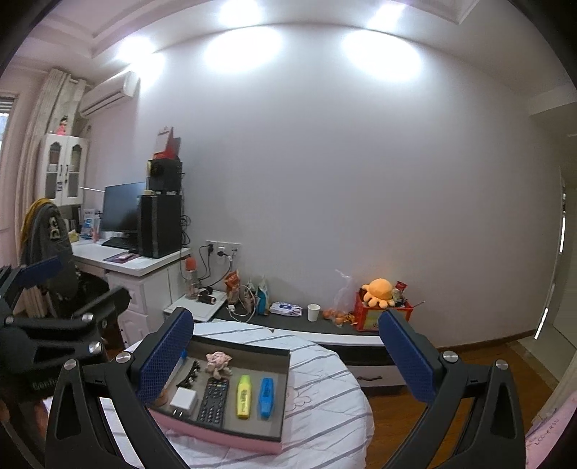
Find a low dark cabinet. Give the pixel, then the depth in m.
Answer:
(307, 327), 1.185 m

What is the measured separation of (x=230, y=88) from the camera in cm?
122.7

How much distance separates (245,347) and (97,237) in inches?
72.93

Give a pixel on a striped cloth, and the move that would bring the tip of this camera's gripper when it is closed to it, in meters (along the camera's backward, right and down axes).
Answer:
(325, 397), offset (-0.238, 0.079, 0.263)

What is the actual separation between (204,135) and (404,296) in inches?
68.07

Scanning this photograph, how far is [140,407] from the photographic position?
0.043 m

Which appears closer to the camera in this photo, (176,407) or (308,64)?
(176,407)

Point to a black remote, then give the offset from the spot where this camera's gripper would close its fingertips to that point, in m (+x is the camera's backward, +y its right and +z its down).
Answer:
[214,400], offset (-0.190, -0.130, 0.242)

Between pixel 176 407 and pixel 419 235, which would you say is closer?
pixel 176 407

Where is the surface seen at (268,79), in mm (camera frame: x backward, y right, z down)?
(-1192, -112, -1141)

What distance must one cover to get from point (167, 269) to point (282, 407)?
1.097 meters

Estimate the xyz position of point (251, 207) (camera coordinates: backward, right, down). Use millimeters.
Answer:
(-1349, -208, -247)

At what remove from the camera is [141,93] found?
129.0cm

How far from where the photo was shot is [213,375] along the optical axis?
402 millimetres

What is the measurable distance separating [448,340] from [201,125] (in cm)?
247.7

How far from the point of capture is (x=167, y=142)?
1.083 m

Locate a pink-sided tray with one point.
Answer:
(231, 438)

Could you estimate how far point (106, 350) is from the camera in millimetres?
1106

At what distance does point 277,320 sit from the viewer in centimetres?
123.4

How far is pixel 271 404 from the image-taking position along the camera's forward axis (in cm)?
33.0
